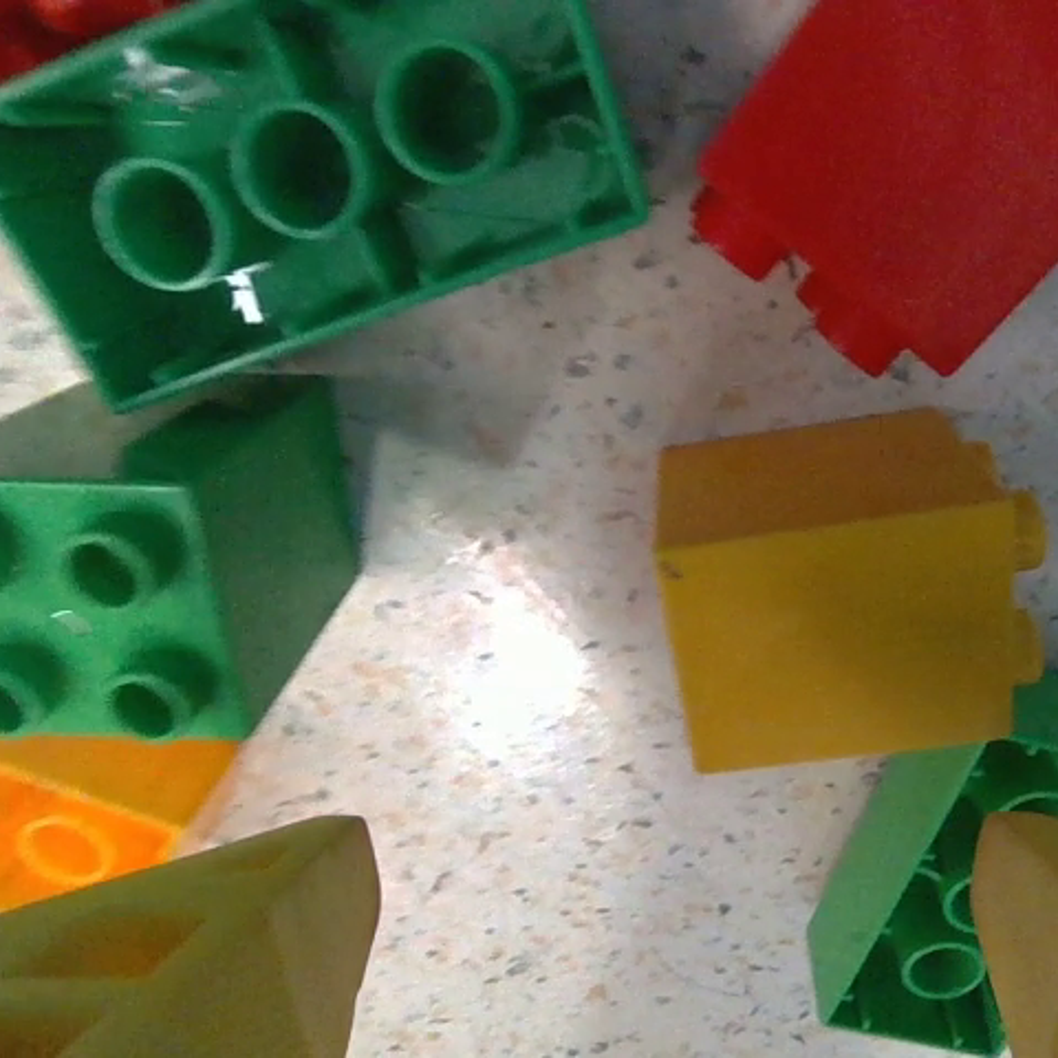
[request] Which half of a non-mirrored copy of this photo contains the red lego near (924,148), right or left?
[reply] right
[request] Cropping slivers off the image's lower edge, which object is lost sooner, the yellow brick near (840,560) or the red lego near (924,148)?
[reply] the yellow brick
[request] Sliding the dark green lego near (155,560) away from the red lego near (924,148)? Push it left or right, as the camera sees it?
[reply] left
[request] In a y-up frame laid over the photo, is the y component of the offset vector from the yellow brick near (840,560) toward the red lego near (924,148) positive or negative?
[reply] positive
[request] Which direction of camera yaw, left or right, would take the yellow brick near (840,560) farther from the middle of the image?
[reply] left
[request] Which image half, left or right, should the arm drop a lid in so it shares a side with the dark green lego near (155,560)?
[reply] left
